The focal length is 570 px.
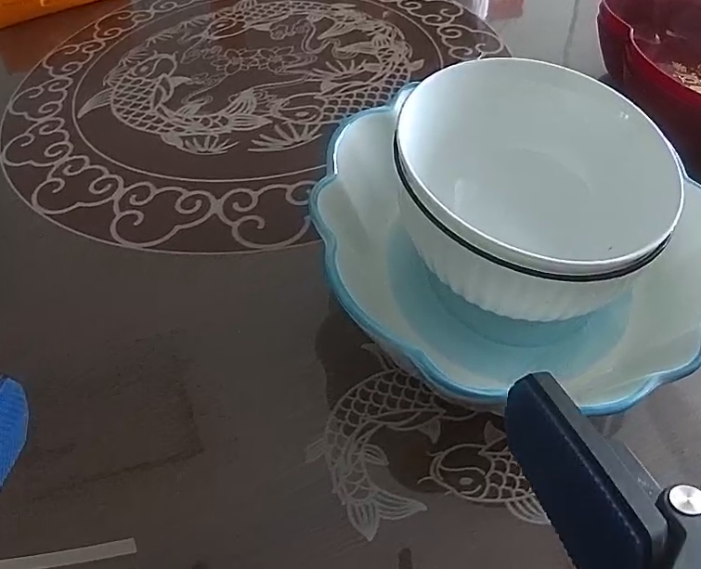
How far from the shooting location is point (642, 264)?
0.175 metres

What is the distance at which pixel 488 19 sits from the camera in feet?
1.367

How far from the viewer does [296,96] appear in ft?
1.130

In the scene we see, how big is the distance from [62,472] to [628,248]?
0.229 m

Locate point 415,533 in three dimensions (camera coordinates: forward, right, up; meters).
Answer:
(0.193, 0.026, -0.090)

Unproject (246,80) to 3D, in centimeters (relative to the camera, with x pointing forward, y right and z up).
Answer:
(35.5, -6.7, 13.4)

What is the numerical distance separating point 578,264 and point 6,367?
235 mm

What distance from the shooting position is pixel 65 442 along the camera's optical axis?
0.205 metres

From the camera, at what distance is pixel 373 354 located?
0.780ft

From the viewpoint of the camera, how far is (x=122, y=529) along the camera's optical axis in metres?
0.187

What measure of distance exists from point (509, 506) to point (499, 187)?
12.5 cm

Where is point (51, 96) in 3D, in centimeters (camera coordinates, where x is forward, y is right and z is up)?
(34.9, -21.0, 13.1)

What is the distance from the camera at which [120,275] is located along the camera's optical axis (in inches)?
10.12

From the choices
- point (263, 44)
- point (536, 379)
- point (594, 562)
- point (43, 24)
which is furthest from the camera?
point (43, 24)

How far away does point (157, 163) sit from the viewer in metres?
0.305

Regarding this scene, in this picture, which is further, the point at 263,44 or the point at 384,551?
the point at 263,44

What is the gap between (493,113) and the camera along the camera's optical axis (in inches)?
9.13

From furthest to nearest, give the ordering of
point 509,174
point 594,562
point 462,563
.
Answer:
point 509,174 > point 462,563 > point 594,562

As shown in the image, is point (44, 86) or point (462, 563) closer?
point (462, 563)

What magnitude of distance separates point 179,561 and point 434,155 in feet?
0.590

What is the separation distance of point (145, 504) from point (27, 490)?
0.050 metres

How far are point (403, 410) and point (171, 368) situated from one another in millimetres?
97

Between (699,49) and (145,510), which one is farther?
(699,49)
